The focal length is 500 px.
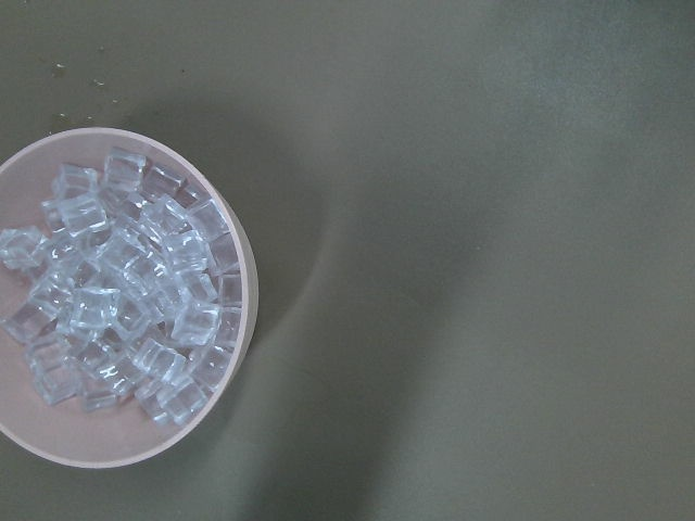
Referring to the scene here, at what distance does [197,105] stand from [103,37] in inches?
4.03

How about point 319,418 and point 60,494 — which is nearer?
point 319,418

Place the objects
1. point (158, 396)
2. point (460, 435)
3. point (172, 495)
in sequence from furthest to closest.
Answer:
point (172, 495)
point (460, 435)
point (158, 396)

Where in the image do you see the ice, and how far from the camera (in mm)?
[121, 294], 324 mm

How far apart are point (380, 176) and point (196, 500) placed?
0.916 feet

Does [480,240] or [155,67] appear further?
[155,67]

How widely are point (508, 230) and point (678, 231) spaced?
106 mm

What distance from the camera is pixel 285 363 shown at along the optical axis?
1.212 ft

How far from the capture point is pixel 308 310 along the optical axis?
36.7 centimetres

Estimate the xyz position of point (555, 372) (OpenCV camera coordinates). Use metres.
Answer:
(0.138, 0.076, 0.336)

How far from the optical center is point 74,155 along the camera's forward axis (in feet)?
1.05

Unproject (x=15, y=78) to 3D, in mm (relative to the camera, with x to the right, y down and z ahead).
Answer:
(-279, -151, 418)

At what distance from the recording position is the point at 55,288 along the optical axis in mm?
335

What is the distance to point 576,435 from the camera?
0.33 m

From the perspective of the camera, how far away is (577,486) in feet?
1.08

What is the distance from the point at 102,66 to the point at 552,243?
37.1 centimetres

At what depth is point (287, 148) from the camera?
37.4 cm

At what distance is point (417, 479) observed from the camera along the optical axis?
0.35 m
